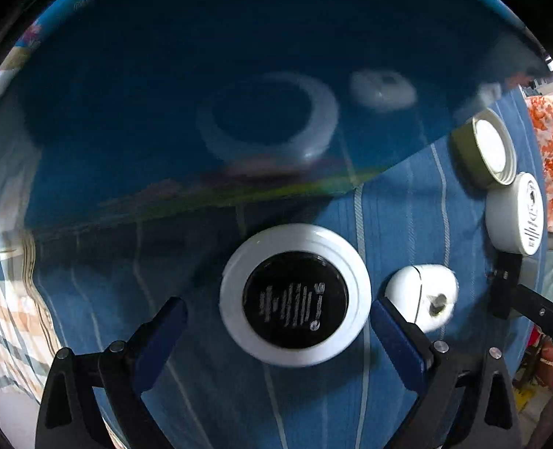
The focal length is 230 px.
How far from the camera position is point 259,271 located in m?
0.105

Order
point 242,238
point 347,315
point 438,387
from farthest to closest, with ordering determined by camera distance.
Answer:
1. point 242,238
2. point 347,315
3. point 438,387

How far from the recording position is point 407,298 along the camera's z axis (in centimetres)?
11.1

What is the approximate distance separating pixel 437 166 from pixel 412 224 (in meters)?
0.050

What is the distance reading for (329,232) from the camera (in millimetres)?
108

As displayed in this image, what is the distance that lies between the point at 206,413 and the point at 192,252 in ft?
0.441

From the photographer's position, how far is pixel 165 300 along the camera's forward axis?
0.125 metres

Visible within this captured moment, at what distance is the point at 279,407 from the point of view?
0.414ft

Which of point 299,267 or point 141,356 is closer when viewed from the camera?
point 141,356

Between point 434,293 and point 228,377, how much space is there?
5.82 inches

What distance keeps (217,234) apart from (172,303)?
0.152ft

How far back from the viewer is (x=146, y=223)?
124mm

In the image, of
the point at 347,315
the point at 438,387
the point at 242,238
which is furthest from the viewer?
the point at 242,238

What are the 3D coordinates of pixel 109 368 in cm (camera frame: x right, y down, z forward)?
(-5.7, 4.8, 4.8)

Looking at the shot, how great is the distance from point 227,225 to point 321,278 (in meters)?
0.059

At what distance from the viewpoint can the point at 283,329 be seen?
0.104 metres

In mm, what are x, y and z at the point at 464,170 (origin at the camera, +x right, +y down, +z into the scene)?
(140, -42, 120)

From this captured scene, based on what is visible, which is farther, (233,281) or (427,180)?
(427,180)

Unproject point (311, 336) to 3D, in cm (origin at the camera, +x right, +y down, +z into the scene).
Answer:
(1.8, 5.7, 10.3)

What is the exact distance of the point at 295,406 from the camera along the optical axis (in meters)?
0.126

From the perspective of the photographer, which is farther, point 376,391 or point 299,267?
point 376,391

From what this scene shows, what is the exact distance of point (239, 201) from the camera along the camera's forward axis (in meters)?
0.122

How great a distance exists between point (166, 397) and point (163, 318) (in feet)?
0.361
